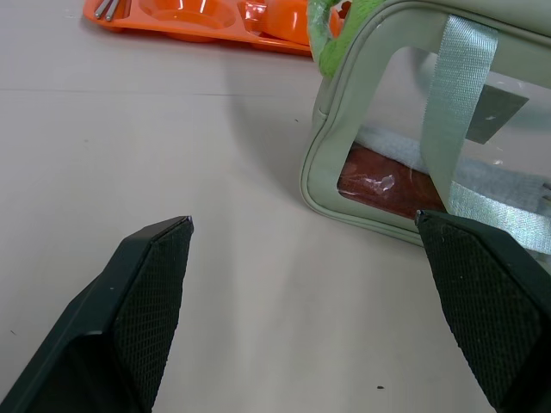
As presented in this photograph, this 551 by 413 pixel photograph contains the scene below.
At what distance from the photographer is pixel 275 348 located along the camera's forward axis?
6.55 inches

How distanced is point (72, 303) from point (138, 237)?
20mm

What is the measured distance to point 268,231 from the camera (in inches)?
8.60

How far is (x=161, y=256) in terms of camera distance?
7.7cm

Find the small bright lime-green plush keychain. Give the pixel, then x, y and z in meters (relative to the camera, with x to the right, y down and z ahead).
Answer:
(331, 57), at (0.031, -0.086, 0.193)

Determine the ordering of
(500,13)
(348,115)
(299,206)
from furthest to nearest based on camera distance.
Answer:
(299,206)
(348,115)
(500,13)

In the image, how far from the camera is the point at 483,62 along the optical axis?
15.7 centimetres

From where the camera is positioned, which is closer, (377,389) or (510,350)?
(510,350)

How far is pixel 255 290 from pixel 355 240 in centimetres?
8.4

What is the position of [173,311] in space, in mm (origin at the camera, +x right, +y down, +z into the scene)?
(-26, 26, 83)

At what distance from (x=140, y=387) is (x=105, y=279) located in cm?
2.2

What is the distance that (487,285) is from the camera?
6.9 centimetres

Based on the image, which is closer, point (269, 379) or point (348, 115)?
point (269, 379)

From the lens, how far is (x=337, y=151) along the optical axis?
21.3cm

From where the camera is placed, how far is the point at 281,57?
1.343ft

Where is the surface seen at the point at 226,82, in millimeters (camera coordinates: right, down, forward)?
(-51, -125, 338)

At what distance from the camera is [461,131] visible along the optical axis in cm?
17.6

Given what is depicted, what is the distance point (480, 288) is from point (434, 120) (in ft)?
0.428
